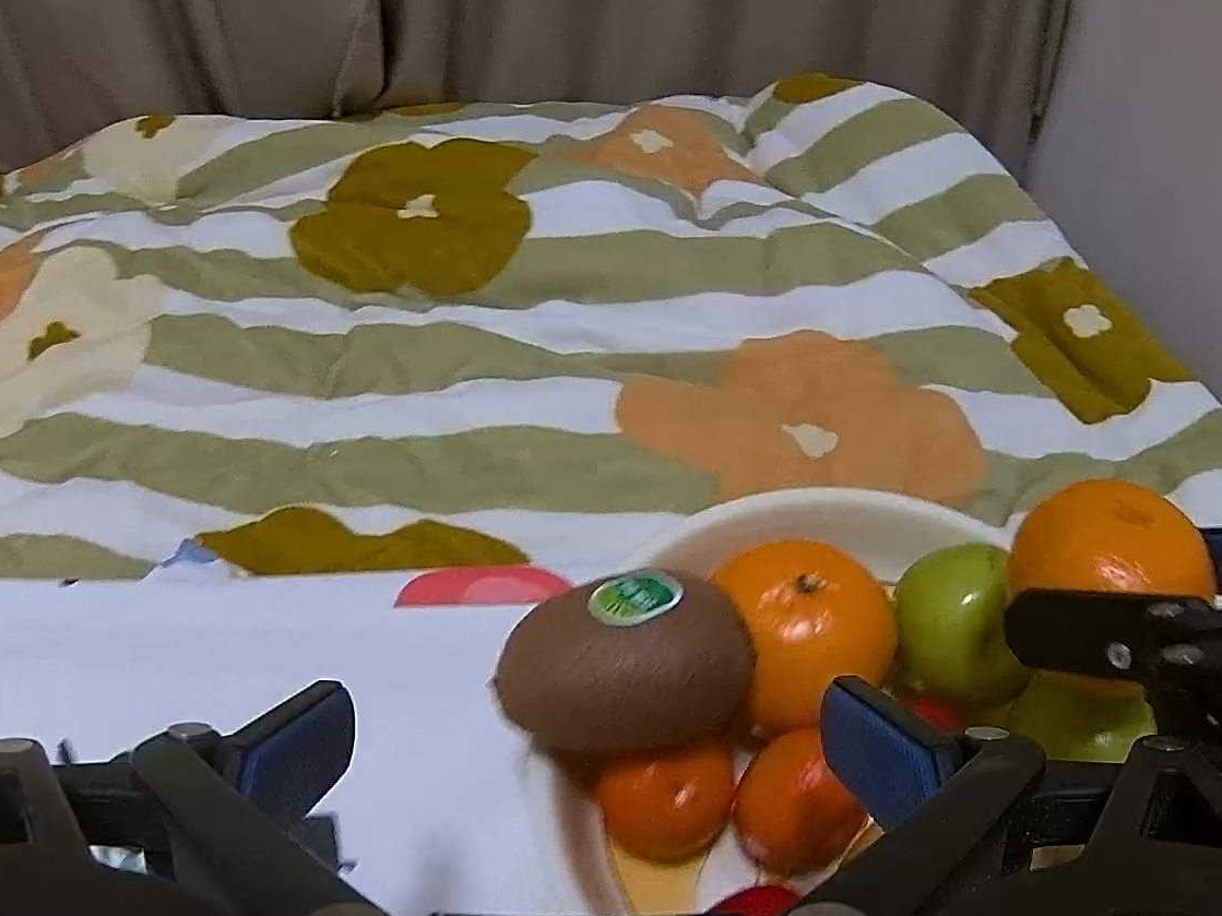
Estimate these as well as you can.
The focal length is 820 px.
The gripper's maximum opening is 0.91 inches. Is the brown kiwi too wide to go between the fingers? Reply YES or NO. YES.
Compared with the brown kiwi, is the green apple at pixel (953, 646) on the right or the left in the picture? Right.
